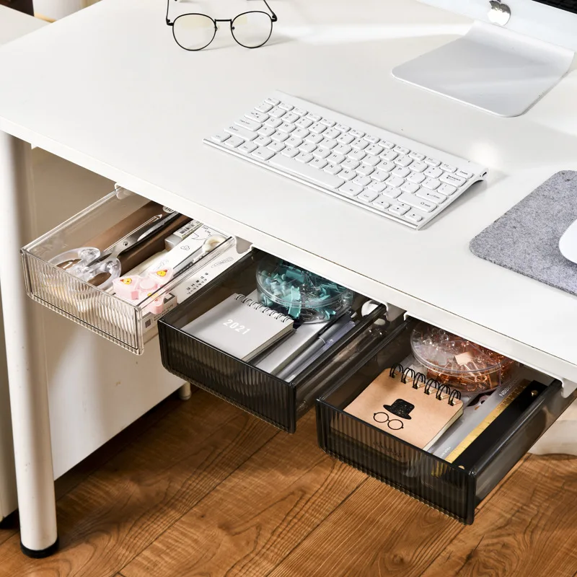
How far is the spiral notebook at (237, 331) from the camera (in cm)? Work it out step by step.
Edges: (182, 329), (293, 321)
Real span ≈ 12.4 cm
Apparent span = √((293 - 182)² + (329 - 321)²) = 111 px
Focal length ≈ 1820 px
Depth = focal length × real span / apparent span = 1820 × 12.4 / 111 = 203.3 cm
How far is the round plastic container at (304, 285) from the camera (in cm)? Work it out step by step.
Edges: (257, 268), (348, 309)
Real span ≈ 11.5 cm
Apparent span = √((348 - 257)² + (309 - 268)²) = 100 px
Depth = focal length × real span / apparent span = 1820 × 11.5 / 100 = 209.3 cm
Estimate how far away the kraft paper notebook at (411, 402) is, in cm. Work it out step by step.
Edges: (369, 384), (452, 424)
Real span ≈ 10.0 cm
Apparent span = √((452 - 369)² + (424 - 384)²) = 92 px
Depth = focal length × real span / apparent span = 1820 × 10.0 / 92 = 197.8 cm
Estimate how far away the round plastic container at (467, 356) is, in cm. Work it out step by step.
Edges: (410, 335), (507, 376)
Real span ≈ 11.6 cm
Apparent span = √((507 - 410)² + (376 - 335)²) = 105 px
Depth = focal length × real span / apparent span = 1820 × 11.6 / 105 = 201.1 cm
